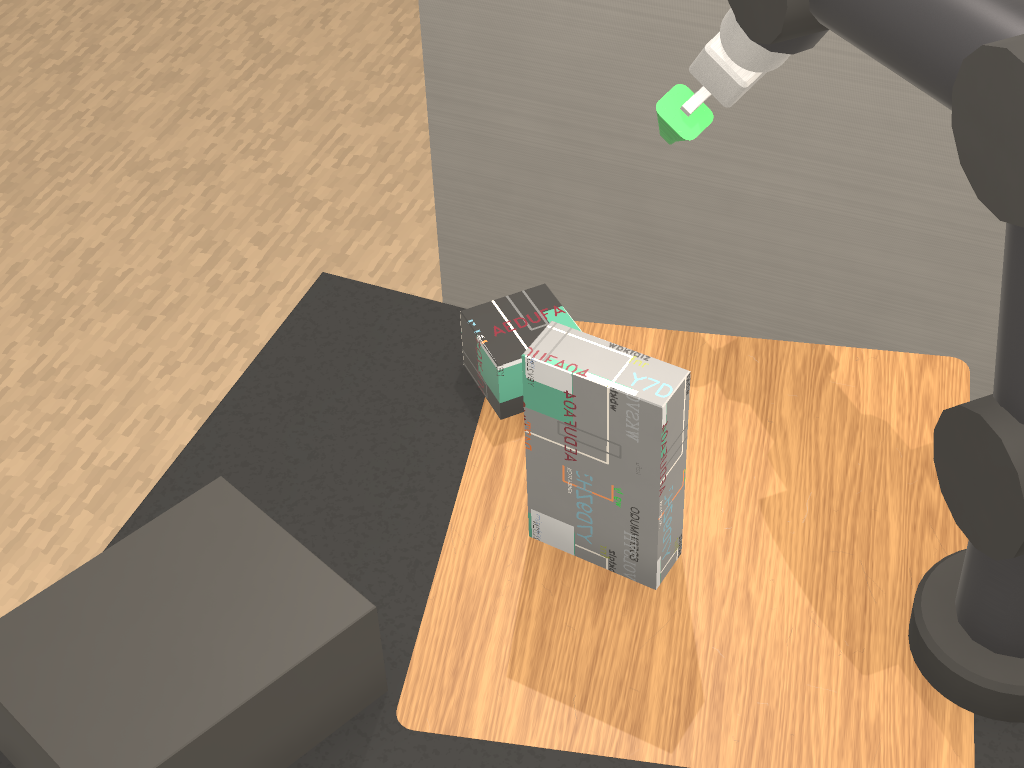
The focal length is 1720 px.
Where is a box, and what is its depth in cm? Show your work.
Position in the image: (605, 452)
Edge pixels: (526, 451), (685, 459)
Span in pixels = sqrt((685 - 526)^2 + (459 - 451)^2) = 159 px
Real span ≈ 10.3 cm
Distance from the camera = focal length * real span / span in pixels = 1720 * 10.3 / 159 = 111.4 cm
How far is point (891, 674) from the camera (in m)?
1.07
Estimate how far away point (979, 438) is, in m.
0.93
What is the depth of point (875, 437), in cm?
121.8
